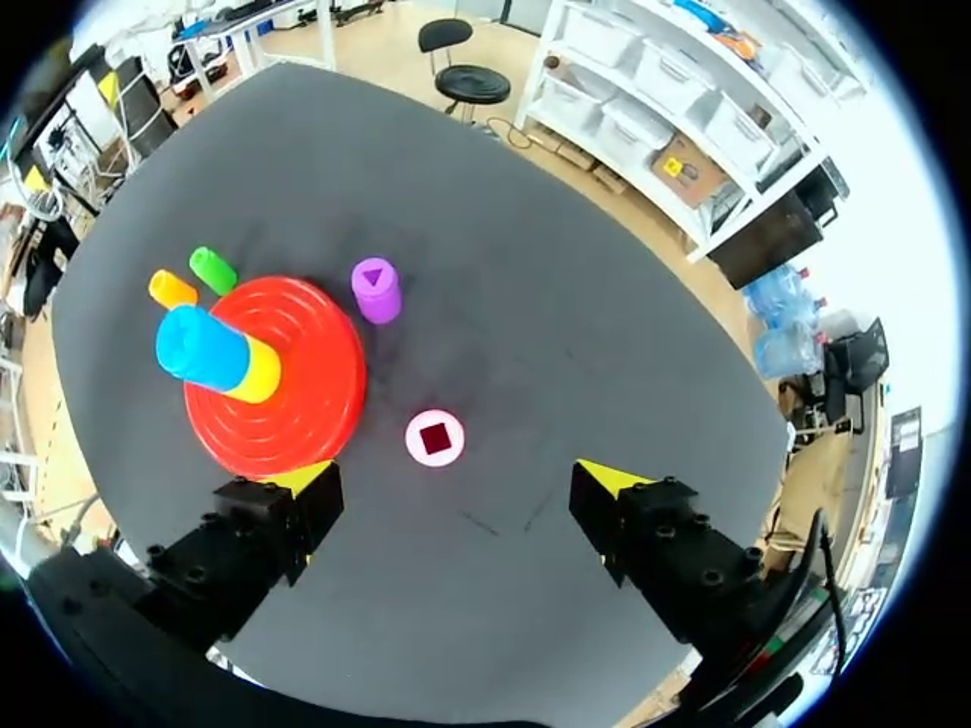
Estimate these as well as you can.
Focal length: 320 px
- What would you say the width of the purple cylinder near 375,288 is (millimetres)? Answer in JSON.
- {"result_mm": 31}
- Order the yellow cylinder near 261,379 and the blue cylinder near 201,349 by distance to the camera: which is closest? Answer in JSON.
- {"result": "blue cylinder"}
- Give me the direct distance from the purple cylinder near 375,288 to the blue cylinder near 201,349. Use millimetres. Answer in JSON.
- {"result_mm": 123}
